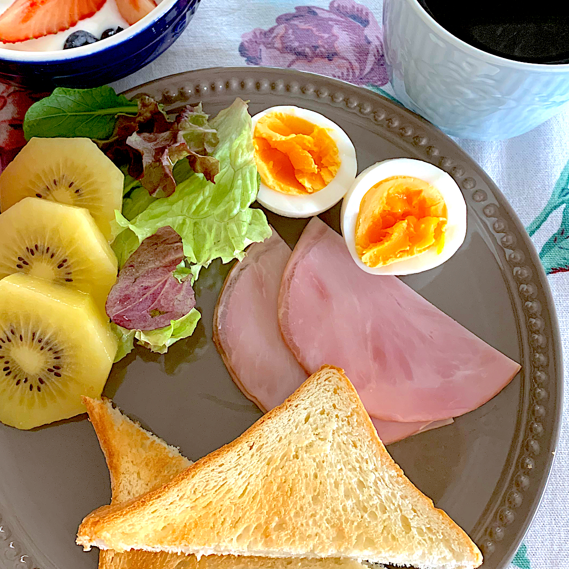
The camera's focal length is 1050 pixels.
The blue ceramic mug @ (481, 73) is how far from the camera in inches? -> approx. 13.0 inches
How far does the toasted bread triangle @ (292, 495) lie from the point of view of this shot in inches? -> approx. 13.8 inches
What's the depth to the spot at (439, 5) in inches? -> approx. 13.4 inches
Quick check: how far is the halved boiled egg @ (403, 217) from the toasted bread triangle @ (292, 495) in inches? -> approx. 4.1 inches
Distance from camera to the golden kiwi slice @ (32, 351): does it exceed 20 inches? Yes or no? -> no
